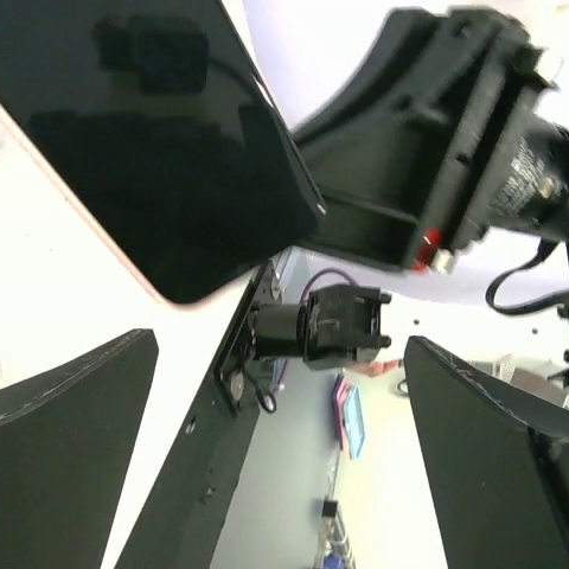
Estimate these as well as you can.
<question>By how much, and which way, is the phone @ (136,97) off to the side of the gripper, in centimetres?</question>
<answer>4.6 cm to the left, roughly.</answer>
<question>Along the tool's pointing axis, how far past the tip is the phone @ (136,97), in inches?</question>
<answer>Looks like 2.3 in.</answer>
